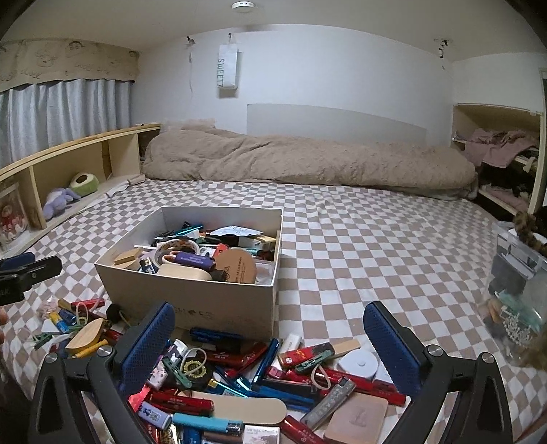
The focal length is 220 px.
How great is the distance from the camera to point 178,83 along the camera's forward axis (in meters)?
1.186

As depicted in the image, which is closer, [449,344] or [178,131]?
[449,344]

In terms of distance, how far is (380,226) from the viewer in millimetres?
671

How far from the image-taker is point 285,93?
1.183 metres

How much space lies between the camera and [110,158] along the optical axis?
1.076m

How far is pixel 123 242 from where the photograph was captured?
36.9 centimetres

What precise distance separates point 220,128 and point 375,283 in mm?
1265

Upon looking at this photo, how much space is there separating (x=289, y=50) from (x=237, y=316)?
141.2 cm

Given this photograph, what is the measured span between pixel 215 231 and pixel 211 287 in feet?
0.680

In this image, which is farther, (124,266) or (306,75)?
(306,75)

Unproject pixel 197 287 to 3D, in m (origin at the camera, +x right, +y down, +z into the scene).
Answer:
(-0.099, 0.084, 0.270)

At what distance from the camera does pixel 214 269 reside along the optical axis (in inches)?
12.85

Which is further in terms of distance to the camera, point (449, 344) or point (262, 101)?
point (262, 101)

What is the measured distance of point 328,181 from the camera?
1.031 metres

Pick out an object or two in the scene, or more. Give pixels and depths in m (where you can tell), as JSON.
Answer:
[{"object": "box", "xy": [195, 297], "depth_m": 0.278}, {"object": "pink flat square", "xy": [357, 424]}]

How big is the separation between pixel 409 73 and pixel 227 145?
1.258 meters

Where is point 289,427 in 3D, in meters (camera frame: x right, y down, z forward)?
(0.019, 0.228, 0.171)

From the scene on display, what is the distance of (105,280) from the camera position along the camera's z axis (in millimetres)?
293
